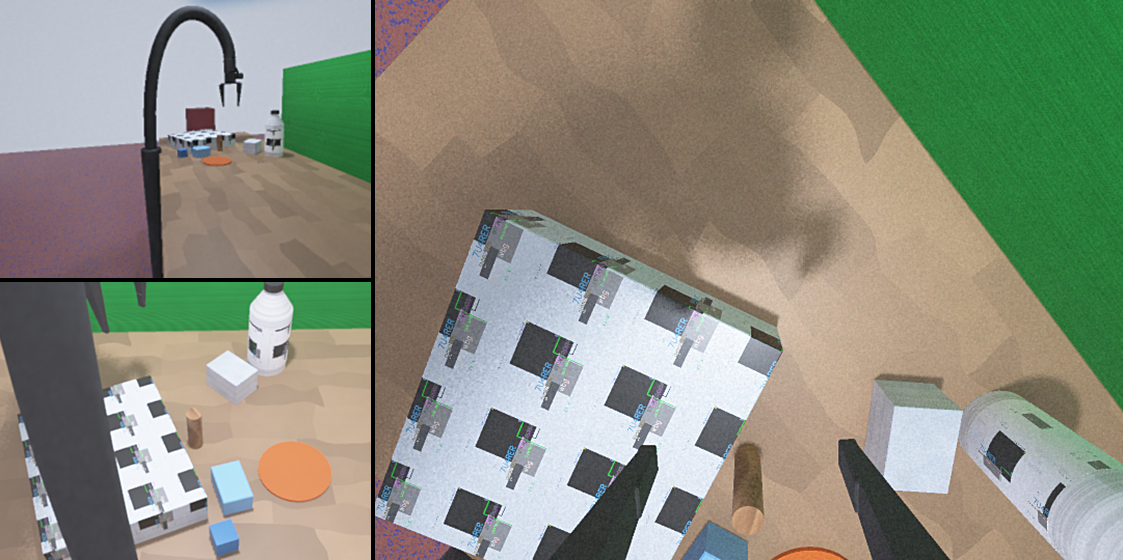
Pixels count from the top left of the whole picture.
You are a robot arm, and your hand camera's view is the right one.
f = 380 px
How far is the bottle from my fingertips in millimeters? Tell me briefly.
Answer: Close to 219 millimetres.
